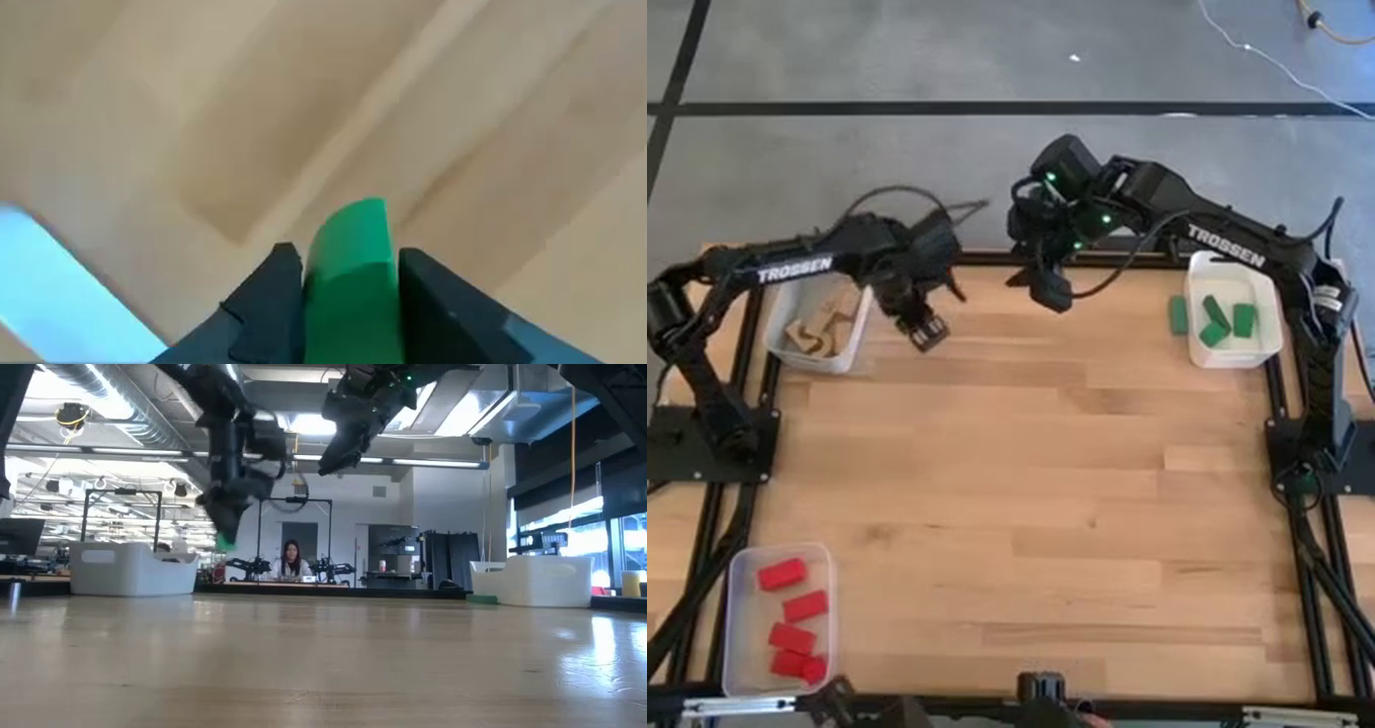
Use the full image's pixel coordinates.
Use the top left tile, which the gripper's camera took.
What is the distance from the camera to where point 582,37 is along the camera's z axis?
0.183 meters

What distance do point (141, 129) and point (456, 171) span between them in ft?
0.408

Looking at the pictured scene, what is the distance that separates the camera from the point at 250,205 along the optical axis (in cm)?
19.8

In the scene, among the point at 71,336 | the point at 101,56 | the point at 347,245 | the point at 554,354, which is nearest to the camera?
the point at 554,354

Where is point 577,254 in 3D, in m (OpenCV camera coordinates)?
(0.101, 0.029, 0.199)

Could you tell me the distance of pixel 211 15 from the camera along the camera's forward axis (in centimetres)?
18.4

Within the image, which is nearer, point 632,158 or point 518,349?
point 518,349

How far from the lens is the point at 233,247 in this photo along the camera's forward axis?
20.2 centimetres

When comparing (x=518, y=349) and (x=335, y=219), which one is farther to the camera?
(x=335, y=219)

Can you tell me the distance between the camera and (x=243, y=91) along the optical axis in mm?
189

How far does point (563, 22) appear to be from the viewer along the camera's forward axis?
182 millimetres

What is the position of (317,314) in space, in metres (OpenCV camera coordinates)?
(-0.001, 0.025, 0.095)

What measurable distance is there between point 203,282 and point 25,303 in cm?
6.7

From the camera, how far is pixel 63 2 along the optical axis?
18.3 cm

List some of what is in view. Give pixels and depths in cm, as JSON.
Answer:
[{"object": "green block", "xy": [351, 251], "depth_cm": 10.0}]

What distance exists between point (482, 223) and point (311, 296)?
122mm

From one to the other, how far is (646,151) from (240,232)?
15.9cm

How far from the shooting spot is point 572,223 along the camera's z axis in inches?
7.76
